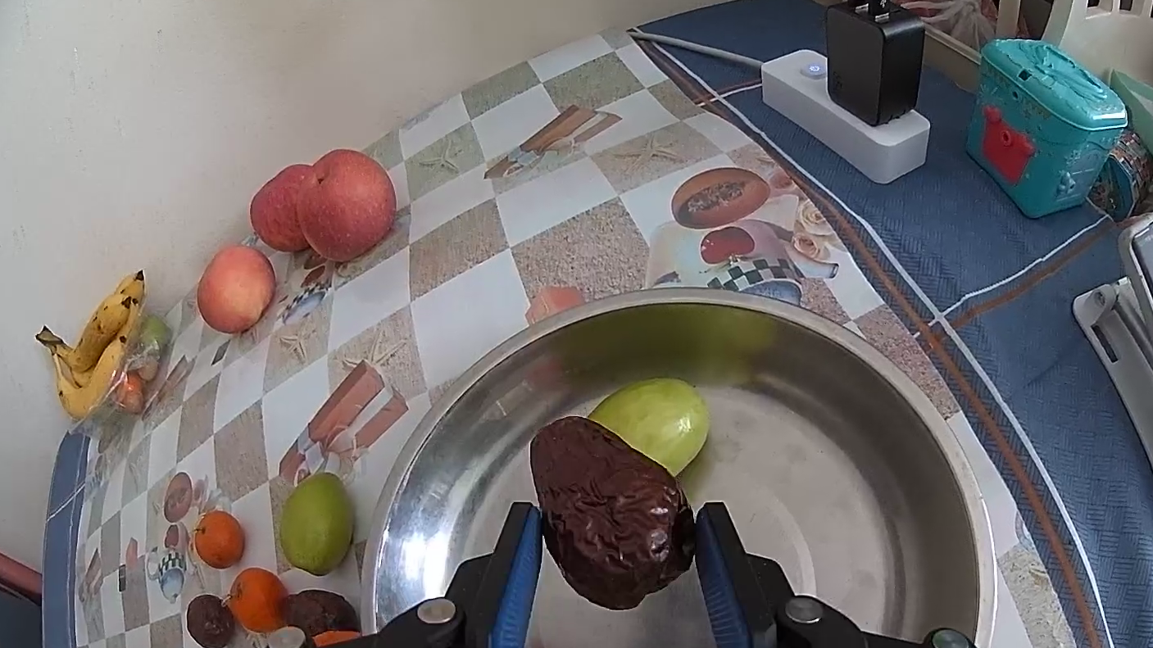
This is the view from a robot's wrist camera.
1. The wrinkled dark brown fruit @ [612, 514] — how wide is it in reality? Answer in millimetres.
33 mm
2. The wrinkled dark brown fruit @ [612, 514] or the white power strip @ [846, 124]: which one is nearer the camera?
the wrinkled dark brown fruit
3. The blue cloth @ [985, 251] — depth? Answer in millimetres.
196 mm
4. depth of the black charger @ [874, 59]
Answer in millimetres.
181 mm
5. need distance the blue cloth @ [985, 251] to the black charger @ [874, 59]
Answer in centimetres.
11.0 cm
